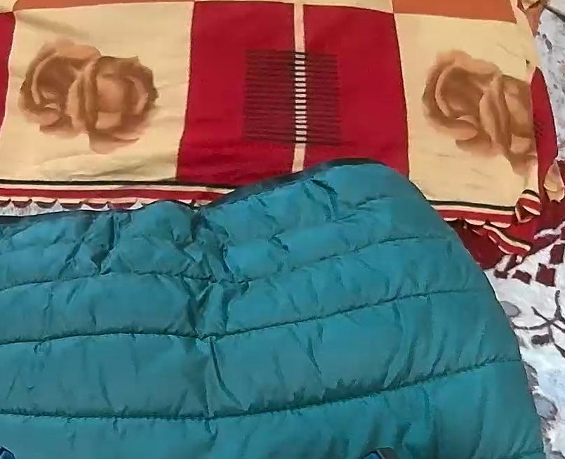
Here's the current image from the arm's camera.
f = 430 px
Tell me by how much point 295,78 is farther from the camera than point 206,368. Use centimetres. Round it.
=> About 36 cm
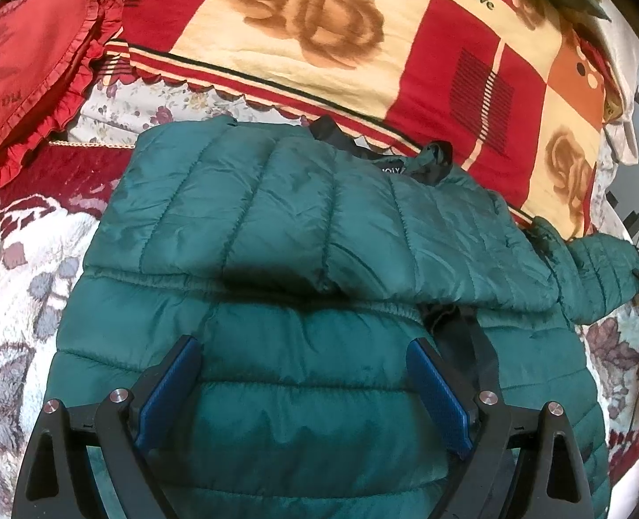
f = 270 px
Tell me by how much point 313,286 is farther from the camera than point 234,489. Use centimetres. Round it.
=> About 6 cm
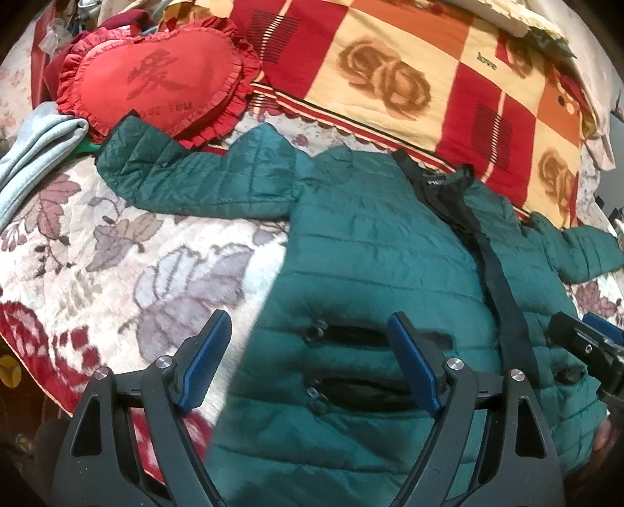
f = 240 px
Tell me by how much point 151,328 is farther from the camera than point 263,401. Use centimetres. Round it.
=> About 4 cm
